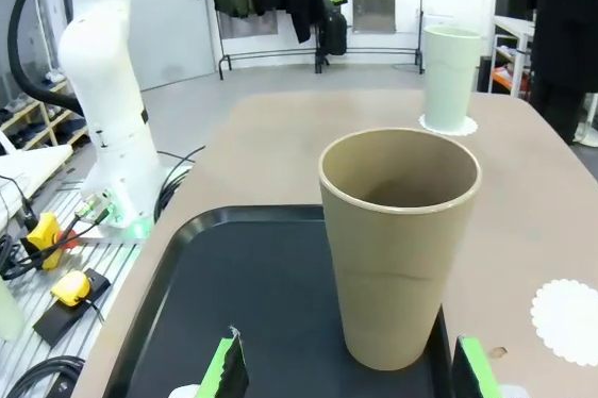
Q: Would tapping the brown cup from the left move it closer to the middle of the image?
A: no
Q: Poking the white coaster at 576,321 so it moves toward the image's vertical centre line: left or right side?
A: right
